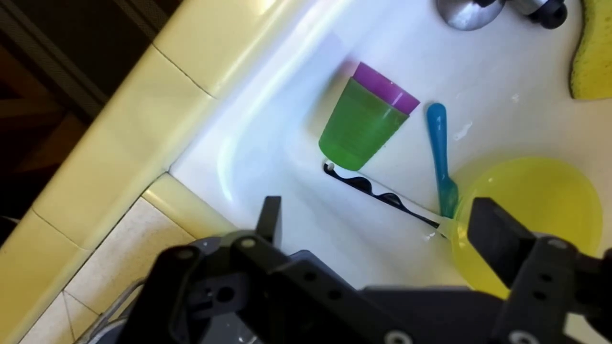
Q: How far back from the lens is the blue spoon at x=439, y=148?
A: 43cm
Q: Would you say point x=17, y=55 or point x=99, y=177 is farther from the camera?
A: point x=17, y=55
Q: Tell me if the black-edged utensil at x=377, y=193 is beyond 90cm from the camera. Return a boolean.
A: false
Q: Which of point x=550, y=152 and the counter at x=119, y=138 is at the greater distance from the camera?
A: point x=550, y=152
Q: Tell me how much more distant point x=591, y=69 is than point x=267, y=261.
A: 28cm
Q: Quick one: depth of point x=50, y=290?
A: 28cm
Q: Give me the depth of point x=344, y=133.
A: 37cm
